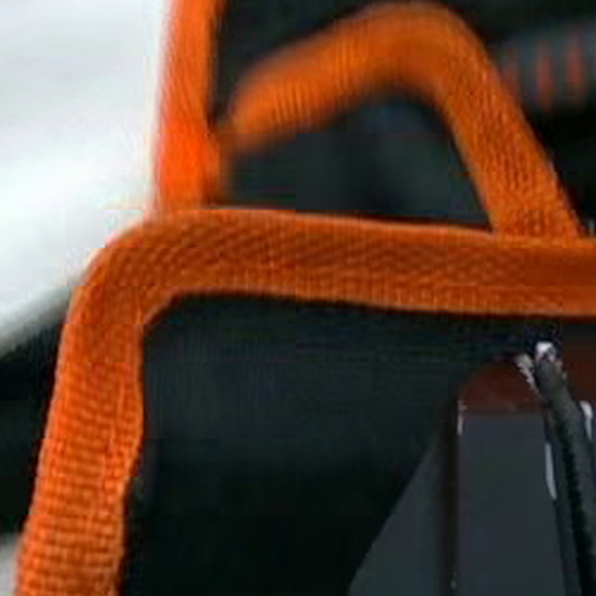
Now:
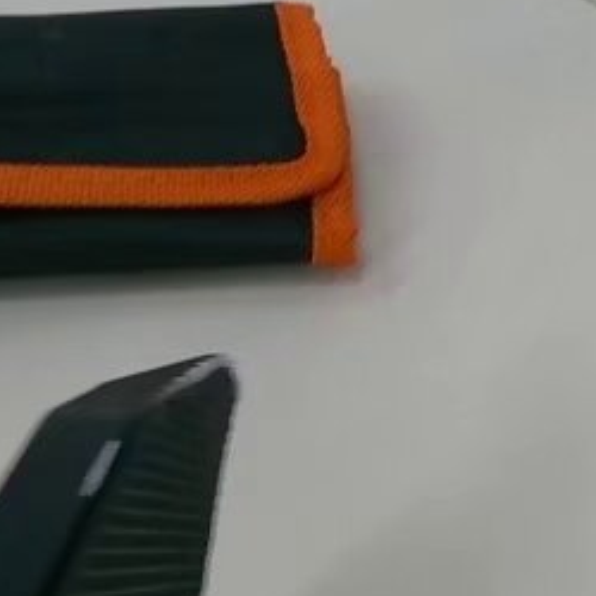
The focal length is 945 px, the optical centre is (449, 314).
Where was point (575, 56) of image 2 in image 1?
out of view
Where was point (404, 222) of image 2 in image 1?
out of view
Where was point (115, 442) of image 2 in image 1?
on the gripper
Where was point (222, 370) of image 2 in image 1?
on the gripper
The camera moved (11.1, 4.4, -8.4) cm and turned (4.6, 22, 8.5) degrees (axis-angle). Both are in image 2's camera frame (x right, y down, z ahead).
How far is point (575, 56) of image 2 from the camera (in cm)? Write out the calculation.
Same point in image 1: out of view, so can't triangulate
Estimated depth ≈ 24.4 cm
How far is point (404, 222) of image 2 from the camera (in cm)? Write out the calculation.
Same point in image 1: out of view, so can't triangulate
Estimated depth ≈ 19.6 cm
